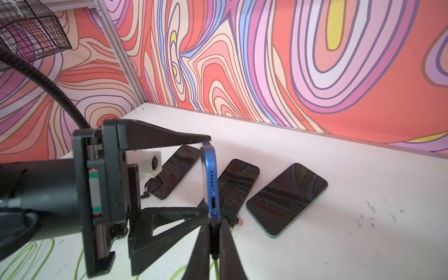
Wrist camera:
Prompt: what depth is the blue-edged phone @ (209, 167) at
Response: 9.8 cm

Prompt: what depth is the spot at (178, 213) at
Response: 17.4 cm

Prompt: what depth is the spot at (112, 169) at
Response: 11.1 cm

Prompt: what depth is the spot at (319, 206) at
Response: 27.5 cm

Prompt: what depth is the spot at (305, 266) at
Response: 22.0 cm

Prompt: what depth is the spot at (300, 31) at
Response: 34.2 cm

